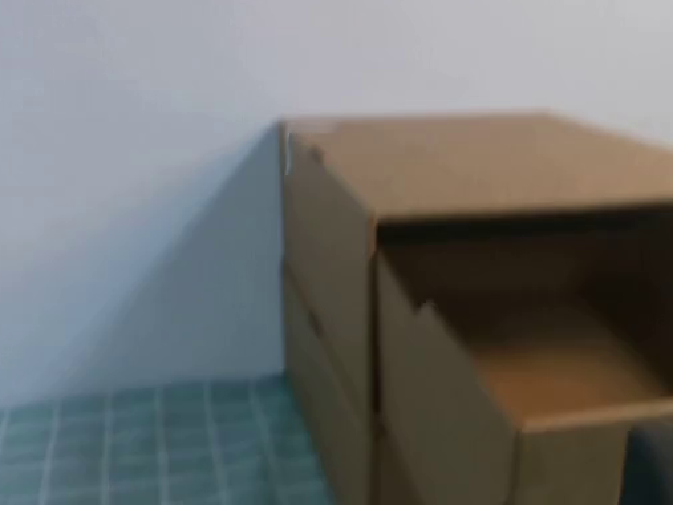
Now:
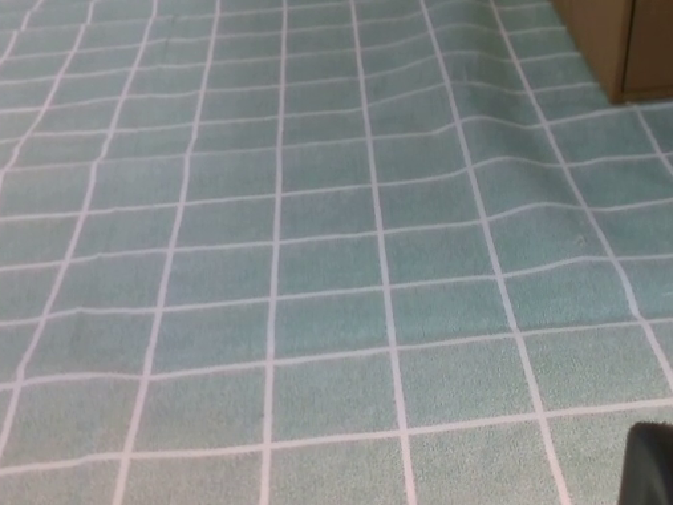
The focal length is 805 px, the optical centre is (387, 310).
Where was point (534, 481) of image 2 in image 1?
out of view
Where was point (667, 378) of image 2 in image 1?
out of view
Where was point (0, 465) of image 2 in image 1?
out of view
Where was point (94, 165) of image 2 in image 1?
out of view
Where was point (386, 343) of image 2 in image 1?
out of view
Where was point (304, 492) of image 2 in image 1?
out of view
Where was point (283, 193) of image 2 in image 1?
out of view
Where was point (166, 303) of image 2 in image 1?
out of view
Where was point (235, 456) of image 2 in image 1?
out of view
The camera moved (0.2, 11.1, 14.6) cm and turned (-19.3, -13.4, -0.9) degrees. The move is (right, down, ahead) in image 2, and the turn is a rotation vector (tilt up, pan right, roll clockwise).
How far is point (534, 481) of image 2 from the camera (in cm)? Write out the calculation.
Match in image 1: out of view, so can't triangulate
Depth ≈ 24.4 cm
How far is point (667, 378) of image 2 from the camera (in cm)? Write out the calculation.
Match in image 1: out of view, so can't triangulate
Depth ≈ 27.2 cm
